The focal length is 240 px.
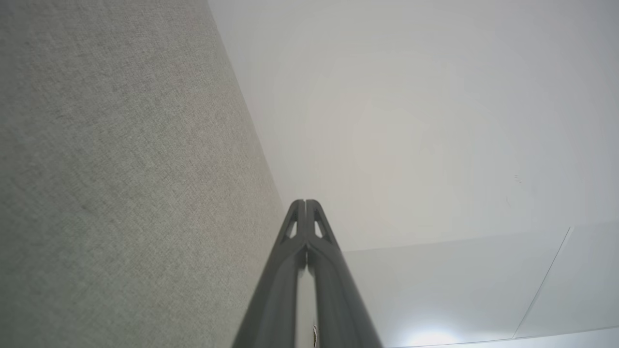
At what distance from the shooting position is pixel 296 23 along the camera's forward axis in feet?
1.33

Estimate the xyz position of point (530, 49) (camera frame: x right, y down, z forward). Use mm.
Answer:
(352, -217, 356)

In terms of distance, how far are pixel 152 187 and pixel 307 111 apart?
33.7cm

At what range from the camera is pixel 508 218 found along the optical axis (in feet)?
1.73

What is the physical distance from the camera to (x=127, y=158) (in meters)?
0.16

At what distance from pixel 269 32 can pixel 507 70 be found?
0.41 m

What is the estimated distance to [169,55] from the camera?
0.21 meters

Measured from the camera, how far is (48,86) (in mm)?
117

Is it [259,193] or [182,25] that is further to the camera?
[259,193]

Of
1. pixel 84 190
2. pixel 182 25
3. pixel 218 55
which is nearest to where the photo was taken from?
pixel 84 190

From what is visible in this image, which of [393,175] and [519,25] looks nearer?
[519,25]

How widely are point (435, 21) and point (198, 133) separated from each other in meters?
0.39

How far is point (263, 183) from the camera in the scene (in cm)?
40.3

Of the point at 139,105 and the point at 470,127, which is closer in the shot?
the point at 139,105

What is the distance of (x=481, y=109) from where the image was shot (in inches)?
16.06

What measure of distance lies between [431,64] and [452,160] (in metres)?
0.19

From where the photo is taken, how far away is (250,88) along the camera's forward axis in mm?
471

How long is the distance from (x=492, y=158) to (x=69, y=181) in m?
0.59

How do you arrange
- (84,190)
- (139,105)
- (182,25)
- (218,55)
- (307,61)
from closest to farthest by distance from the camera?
(84,190), (139,105), (182,25), (218,55), (307,61)

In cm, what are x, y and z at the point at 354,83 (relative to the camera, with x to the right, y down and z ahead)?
(7.9, -18.0, 41.3)

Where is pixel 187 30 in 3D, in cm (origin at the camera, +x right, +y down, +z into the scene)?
(-13.4, -17.1, 25.3)

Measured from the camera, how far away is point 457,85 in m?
0.39

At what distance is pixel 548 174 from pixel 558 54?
0.23 meters
